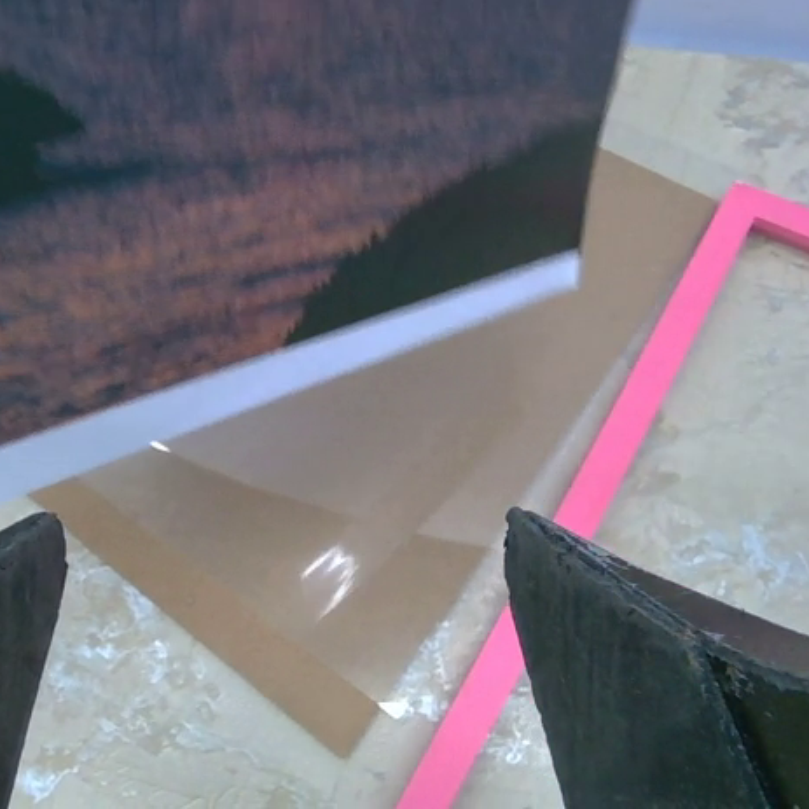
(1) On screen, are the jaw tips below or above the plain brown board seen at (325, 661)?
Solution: Above.
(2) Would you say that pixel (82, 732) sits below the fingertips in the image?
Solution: Yes.
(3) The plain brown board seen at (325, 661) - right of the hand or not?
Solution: Yes.
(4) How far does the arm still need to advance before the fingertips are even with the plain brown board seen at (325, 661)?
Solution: Approx. 8.8 cm.
